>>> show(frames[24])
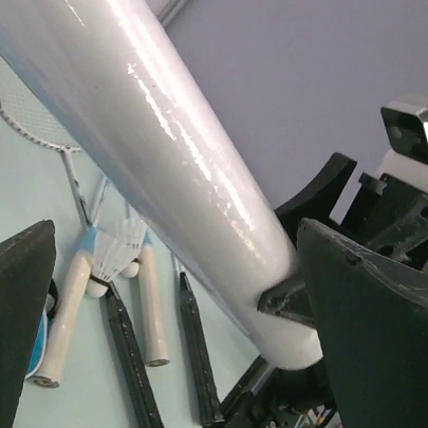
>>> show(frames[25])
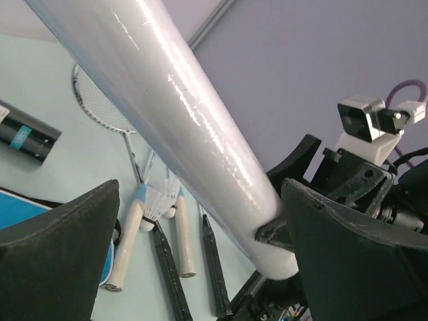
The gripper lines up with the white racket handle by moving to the left.
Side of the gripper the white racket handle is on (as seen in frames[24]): left
